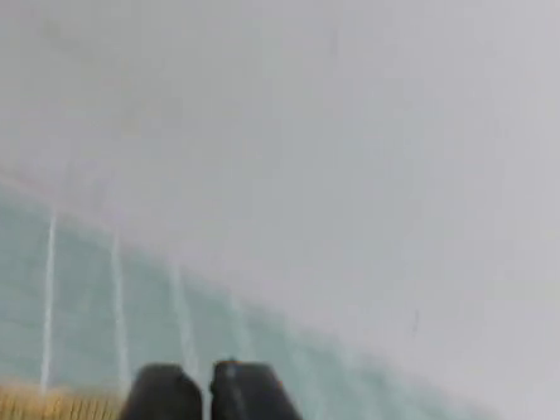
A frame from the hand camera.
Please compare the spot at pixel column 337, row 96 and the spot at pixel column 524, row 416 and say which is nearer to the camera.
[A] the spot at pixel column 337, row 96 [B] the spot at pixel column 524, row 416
A
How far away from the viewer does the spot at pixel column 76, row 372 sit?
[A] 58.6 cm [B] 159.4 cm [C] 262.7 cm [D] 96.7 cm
A
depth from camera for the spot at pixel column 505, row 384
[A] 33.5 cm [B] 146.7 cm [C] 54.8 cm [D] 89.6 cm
D
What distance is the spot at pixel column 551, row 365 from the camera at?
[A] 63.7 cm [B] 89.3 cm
B
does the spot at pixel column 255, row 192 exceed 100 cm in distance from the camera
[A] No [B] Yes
A
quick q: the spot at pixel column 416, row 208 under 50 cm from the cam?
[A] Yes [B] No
B
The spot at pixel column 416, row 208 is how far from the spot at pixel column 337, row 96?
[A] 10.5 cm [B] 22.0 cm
A
